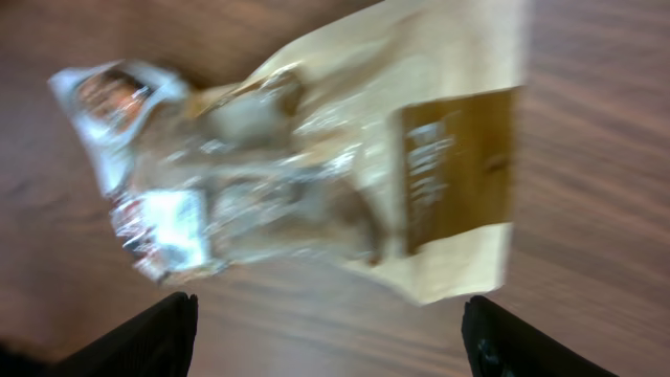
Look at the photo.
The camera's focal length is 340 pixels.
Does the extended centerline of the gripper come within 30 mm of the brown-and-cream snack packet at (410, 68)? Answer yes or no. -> no
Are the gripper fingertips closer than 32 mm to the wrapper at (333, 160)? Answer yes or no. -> no
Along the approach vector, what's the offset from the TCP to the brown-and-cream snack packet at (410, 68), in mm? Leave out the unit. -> 80
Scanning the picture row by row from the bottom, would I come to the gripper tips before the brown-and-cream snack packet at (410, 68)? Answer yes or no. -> yes
